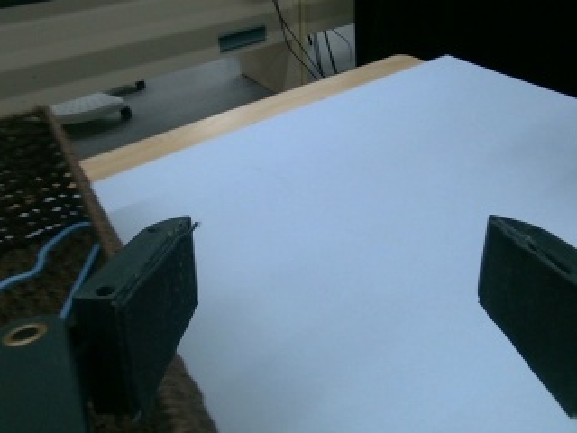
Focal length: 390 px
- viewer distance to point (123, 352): 7cm
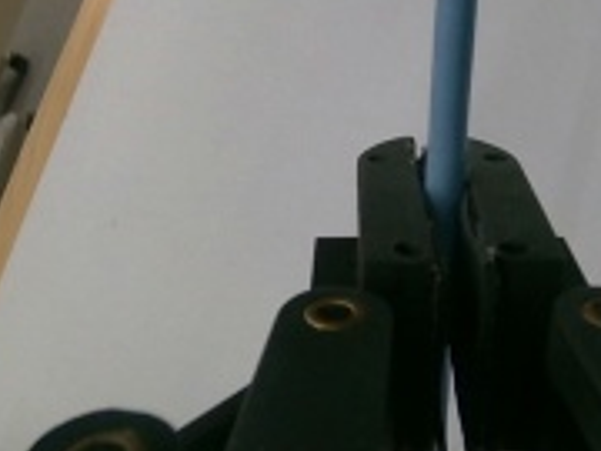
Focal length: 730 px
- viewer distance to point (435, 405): 8cm
